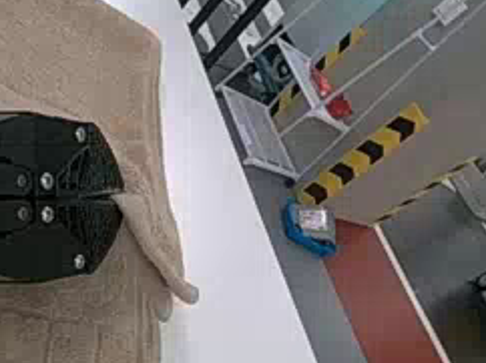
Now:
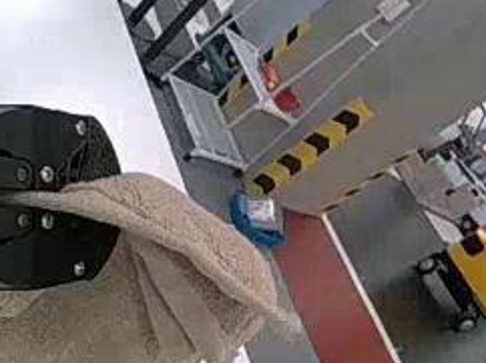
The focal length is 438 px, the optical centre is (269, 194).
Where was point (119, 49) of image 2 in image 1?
[182, 48]
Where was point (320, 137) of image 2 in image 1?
[373, 145]
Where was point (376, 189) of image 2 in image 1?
[430, 201]
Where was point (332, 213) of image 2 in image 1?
[385, 224]
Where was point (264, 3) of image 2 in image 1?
[314, 12]
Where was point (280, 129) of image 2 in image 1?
[332, 137]
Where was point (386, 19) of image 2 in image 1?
[442, 22]
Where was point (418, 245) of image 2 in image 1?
[476, 260]
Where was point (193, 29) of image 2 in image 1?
[245, 41]
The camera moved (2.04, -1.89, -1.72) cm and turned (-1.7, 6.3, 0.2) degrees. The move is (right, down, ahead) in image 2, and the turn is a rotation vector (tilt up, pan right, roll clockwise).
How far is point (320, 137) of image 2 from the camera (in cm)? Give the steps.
In image 1: (373, 145)
Lens distortion: small
Without the rotation = (373, 145) rotated by (1.7, -6.3, -0.2) degrees = (323, 133)
Shift in y = 133 - 137 = -4 px, too small to triangulate
Depth by eye ≈ 224.9 cm
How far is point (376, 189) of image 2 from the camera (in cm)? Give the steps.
In image 1: (430, 201)
Lens distortion: small
Without the rotation = (430, 201) rotated by (1.7, -6.3, -0.2) degrees = (377, 188)
Shift in x = 377 - 376 = 1 px, too small to triangulate
Depth by eye ≈ 484.0 cm
